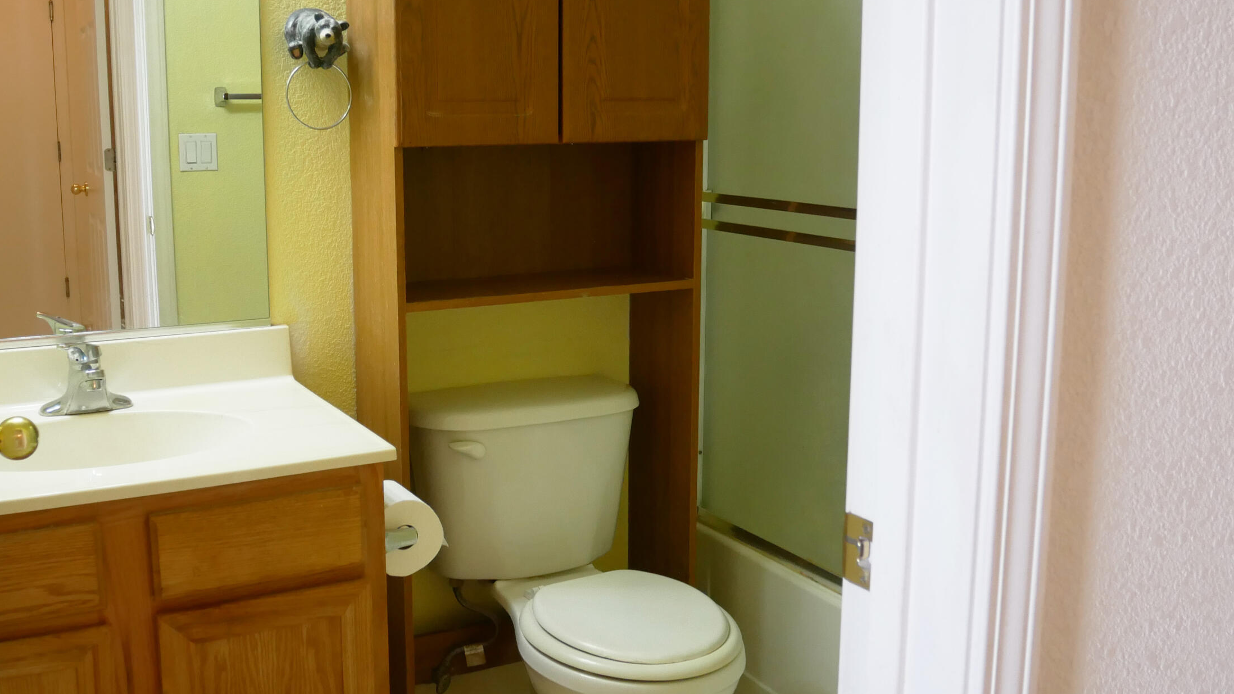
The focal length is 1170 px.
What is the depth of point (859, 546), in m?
0.956
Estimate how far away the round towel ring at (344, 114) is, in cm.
215.0
